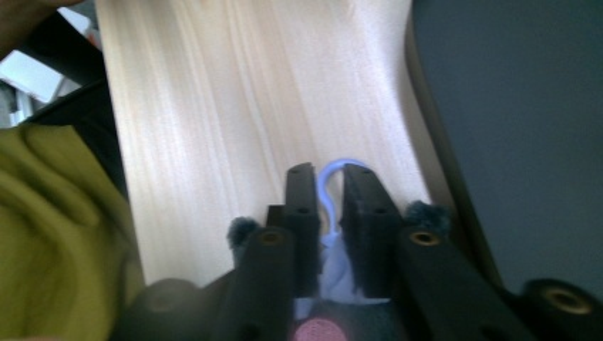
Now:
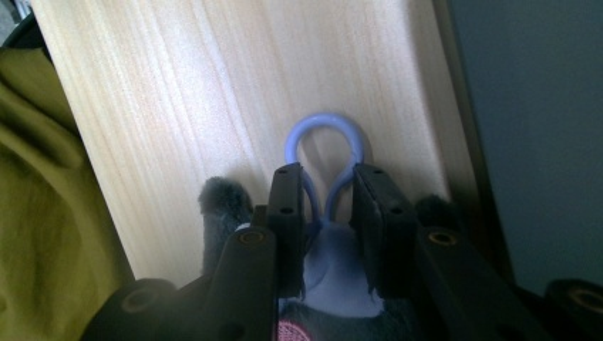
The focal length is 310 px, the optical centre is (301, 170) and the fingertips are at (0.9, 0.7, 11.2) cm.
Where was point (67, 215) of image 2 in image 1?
[67, 277]
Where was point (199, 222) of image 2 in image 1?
[228, 256]
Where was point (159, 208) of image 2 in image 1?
[191, 245]
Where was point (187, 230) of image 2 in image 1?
[215, 264]
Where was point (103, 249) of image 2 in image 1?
[104, 307]
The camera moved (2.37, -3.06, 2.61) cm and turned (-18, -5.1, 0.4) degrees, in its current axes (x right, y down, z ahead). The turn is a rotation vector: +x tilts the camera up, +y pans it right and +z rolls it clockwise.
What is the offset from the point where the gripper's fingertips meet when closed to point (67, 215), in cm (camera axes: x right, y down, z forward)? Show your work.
In image 1: (67, 277)
Lens distortion: small
Corrected for the turn = (67, 277) rotated by (18, 5.1, -0.4) degrees = (119, 174)
Parallax in x = 119 - 67 = 52 px
Pixels from centre = 119 - 301 = -182 px
Depth = (focal length * move right - pixels from centre * move ahead) / parallax = (310 * 2.37 - (-182) * 2.61) / 52 = (734.7 - (-475.02)) / 52 = 1209.72 / 52 = 23.3 cm
Right of the camera = (x - centre x) * depth / focal length = (67 - 301) * 23.3 / 310 = -17.6 cm
Down from the camera = (y - centre y) * depth / focal length = (215 - 170) * 23.3 / 310 = 3.4 cm
From the fingertips = (right, down, depth) - fingertips = (-17.6, 3.4, 23.3) - (0.9, 0.7, 11.2) = (-18.5, 2.7, 12.1) cm
Between the fingers? no
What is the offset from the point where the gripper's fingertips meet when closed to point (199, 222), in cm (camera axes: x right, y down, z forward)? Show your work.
In image 1: (228, 256)
Lens distortion: small
Corrected for the turn = (228, 256) rotated by (18, 5.1, -0.4) degrees = (259, 156)
Parallax in y = 156 - 222 = -66 px
Pixels from centre = 156 - 170 = -14 px
Depth = (focal length * move down - pixels from centre * move ahead) / parallax = (310 * (-3.06) - (-14) * 2.61) / (-66) = (-948.6 - (-36.54)) / (-66) = -912.06 / (-66) = 13.8 cm
Right of the camera = (x - centre x) * depth / focal length = (199 - 301) * 13.8 / 310 = -4.5 cm
Down from the camera = (y - centre y) * depth / focal length = (222 - 170) * 13.8 / 310 = 2.3 cm
From the fingertips = (right, down, depth) - fingertips = (-4.5, 2.3, 13.8) - (0.9, 0.7, 11.2) = (-5.4, 1.6, 2.6) cm
Between the fingers? no
